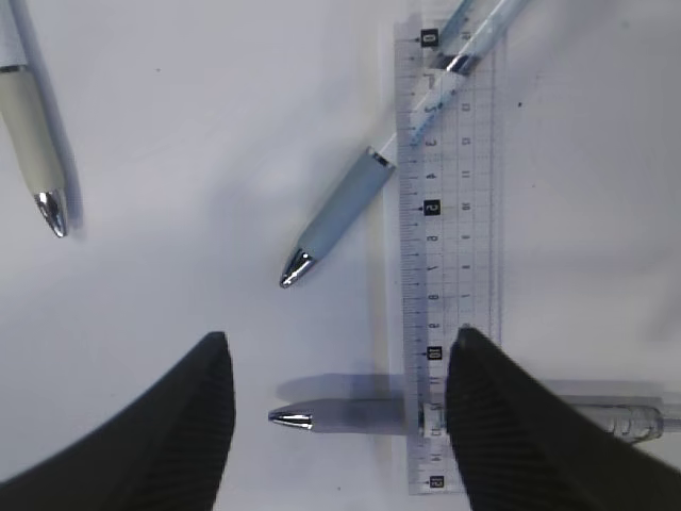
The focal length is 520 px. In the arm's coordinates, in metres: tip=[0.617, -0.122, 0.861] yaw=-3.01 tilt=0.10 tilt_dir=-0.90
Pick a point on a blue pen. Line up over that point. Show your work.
Blue pen: pixel (347, 208)
Going straight down, the gripper lands at: (344, 247)
Error right in the picture ≈ 0.001 m
Error up in the picture ≈ 0.016 m
Picture right, in the arm's axes = (cos(yaw), sin(yaw)) = (cos(-3.01), sin(-3.01)) = (-0.991, -0.131)
Picture up, in the arm's axes = (-sin(yaw), cos(yaw)) = (0.131, -0.991)
Move = error right * picture right + error up * picture up = 0.001 * (-0.991, -0.131) + 0.016 * (0.131, -0.991) = (0.001, -0.016) m
Goal = tip + move = (0.617, -0.122) + (0.001, -0.016) = (0.618, -0.138) m
Distance to move = sqrt(0.001^2 + (-0.016)^2) = 0.016 m
Lined up already (within 0.02 m)? 0.016 < 0.02, so yes
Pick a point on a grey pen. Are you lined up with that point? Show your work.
Grey pen: pixel (358, 415)
Going straight down, the gripper lands at: (344, 247)
Error right in the picture ≈ 0.006 m
Error up in the picture ≈ -0.060 m
Picture right, in the arm's axes = (cos(yaw), sin(yaw)) = (cos(-3.01), sin(-3.01)) = (-0.991, -0.131)
Picture up, in the arm's axes = (-sin(yaw), cos(yaw)) = (0.131, -0.991)
Move = error right * picture right + error up * picture up = 0.006 * (-0.991, -0.131) + (-0.060) * (0.131, -0.991) = (-0.014, 0.059) m
Goal = tip + move = (0.617, -0.122) + (-0.014, 0.059) = (0.603, -0.063) m
Distance to move = sqrt((-0.014)^2 + 0.059^2) = 0.061 m
Lined up (within 0.02 m)? 0.061 >= 0.02, so no
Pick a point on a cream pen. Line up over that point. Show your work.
Cream pen: pixel (31, 127)
Going straight down, the gripper lands at: (344, 247)
Error right in the picture ≈ -0.100 m
Error up in the picture ≈ 0.039 m
Picture right, in the arm's axes = (cos(yaw), sin(yaw)) = (cos(-3.01), sin(-3.01)) = (-0.991, -0.131)
Picture up, in the arm's axes = (-sin(yaw), cos(yaw)) = (0.131, -0.991)
Move = error right * picture right + error up * picture up = -0.100 * (-0.991, -0.131) + 0.039 * (0.131, -0.991) = (0.104, -0.026) m
Goal = tip + move = (0.617, -0.122) + (0.104, -0.026) = (0.721, -0.148) m
Distance to move = sqrt(0.104^2 + (-0.026)^2) = 0.107 m
Lined up already (within 0.02 m)? 0.107 >= 0.02, so no
